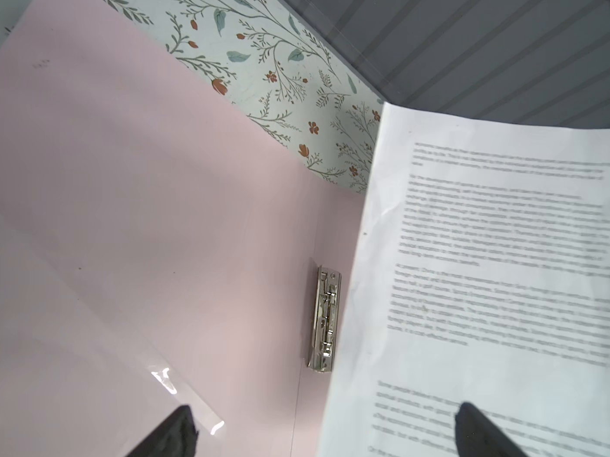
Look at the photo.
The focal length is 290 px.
Q1. A point further along the ray from the pink folder past the silver metal clip lies on which side of the silver metal clip, left or right?
A1. right

Q2. In a NumPy image array indexed as img[row, col] with row 0 at the top, is the row index of the pink folder smaller than that of the silver metal clip?
A2. yes

Q3. If a hook dragged the pink folder horizontally until it lined up with the picture's centre, would it move right or left?
A3. right

